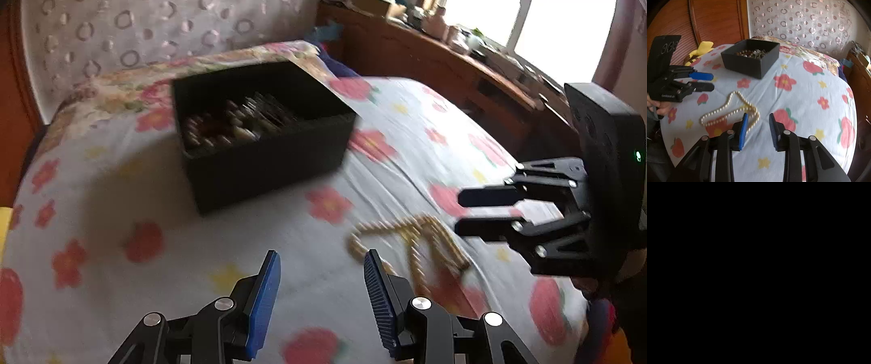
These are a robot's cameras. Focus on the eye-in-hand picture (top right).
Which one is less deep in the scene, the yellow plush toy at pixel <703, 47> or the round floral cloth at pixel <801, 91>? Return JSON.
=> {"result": "round floral cloth"}
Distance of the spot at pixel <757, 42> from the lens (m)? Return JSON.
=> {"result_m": 0.251}
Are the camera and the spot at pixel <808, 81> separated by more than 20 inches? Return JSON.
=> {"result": false}
